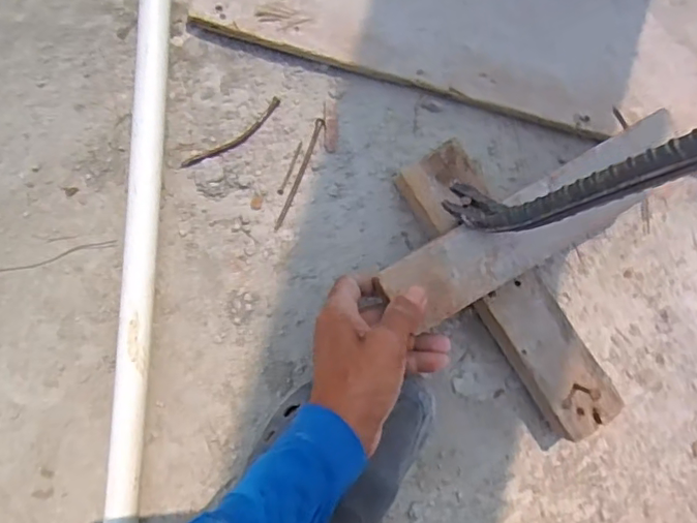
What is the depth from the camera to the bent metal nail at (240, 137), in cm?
48.5
